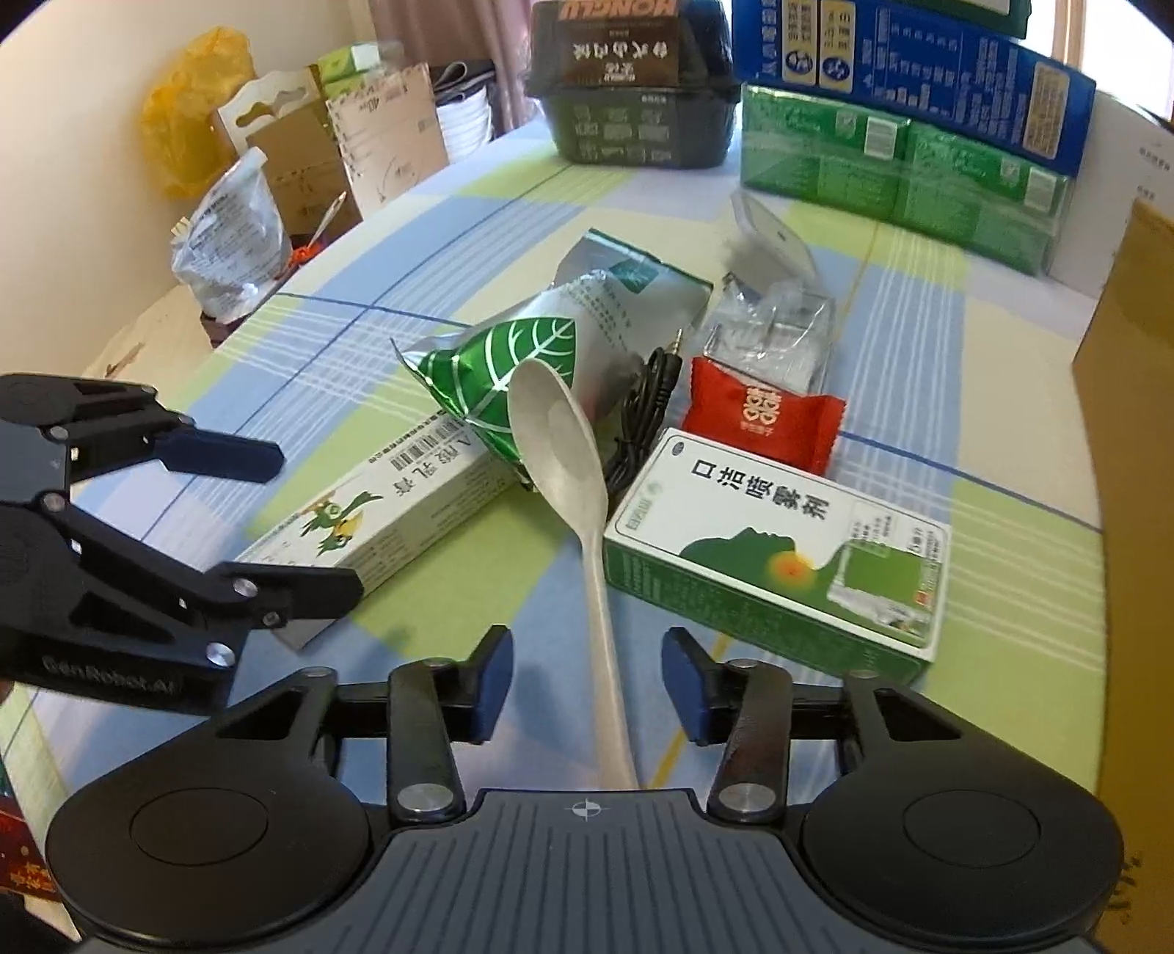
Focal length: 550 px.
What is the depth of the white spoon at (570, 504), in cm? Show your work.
True span ~ 12.4 cm
Opposite edges: (534, 359), (627, 728)
Apparent span = sqrt((627 - 534)**2 + (728 - 359)**2) = 381 px
Distance from the camera = focal length * true span / apparent span = 550 * 12.4 / 381 = 17.9 cm
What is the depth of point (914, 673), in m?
0.14
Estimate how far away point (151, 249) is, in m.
1.04
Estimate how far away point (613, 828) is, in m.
0.05
